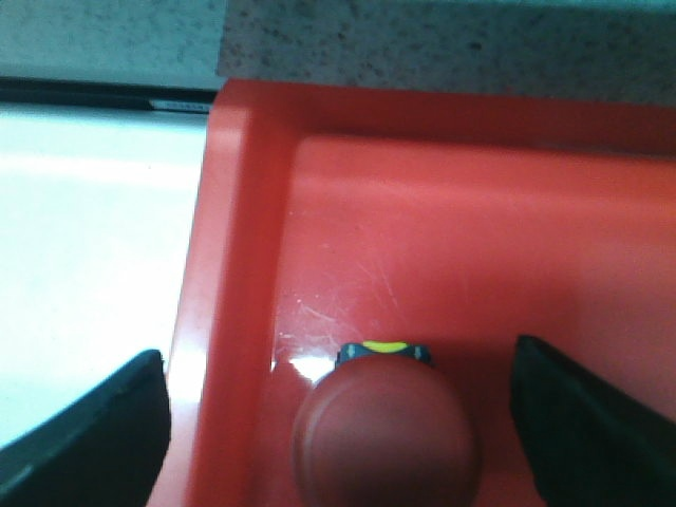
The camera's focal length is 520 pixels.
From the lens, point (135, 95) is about 20.0 centimeters away.
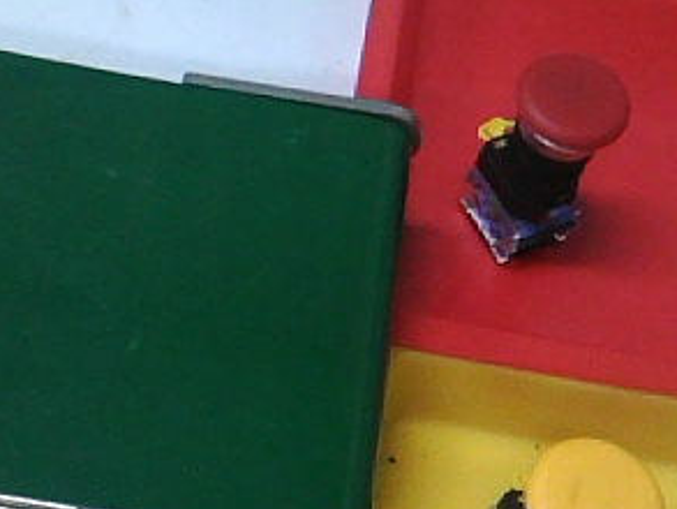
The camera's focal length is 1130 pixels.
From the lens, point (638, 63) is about 49.9 centimeters away.
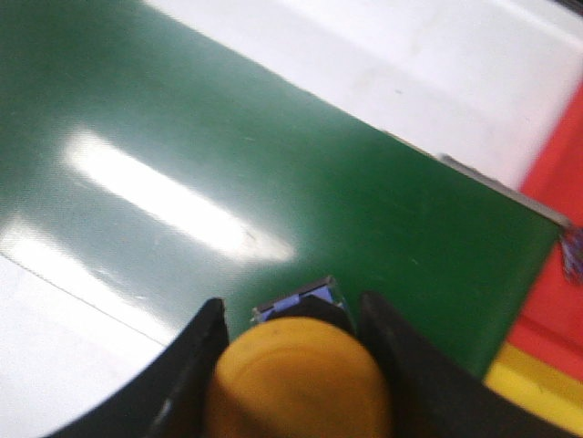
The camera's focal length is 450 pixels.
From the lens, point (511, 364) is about 28.1 centimeters away.
